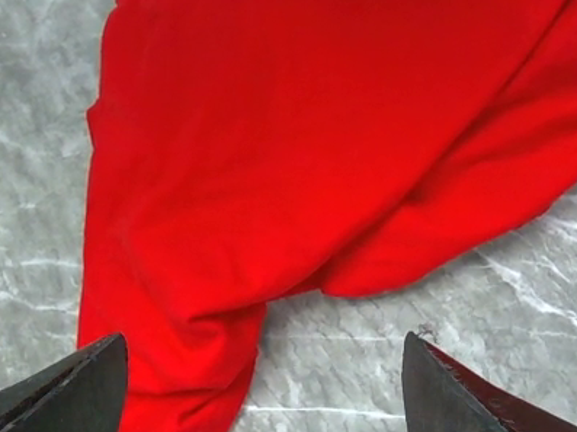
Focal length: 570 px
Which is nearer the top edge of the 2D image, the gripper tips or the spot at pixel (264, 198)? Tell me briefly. The spot at pixel (264, 198) is nearer the top of the 2D image than the gripper tips.
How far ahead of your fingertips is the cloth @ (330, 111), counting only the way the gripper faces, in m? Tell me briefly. About 0.15 m, forward only.
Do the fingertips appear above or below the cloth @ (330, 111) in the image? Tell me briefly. The fingertips appear below the cloth @ (330, 111) in the image.
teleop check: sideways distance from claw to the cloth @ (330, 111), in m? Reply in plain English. 0.03 m to the right to line up with the cloth @ (330, 111).
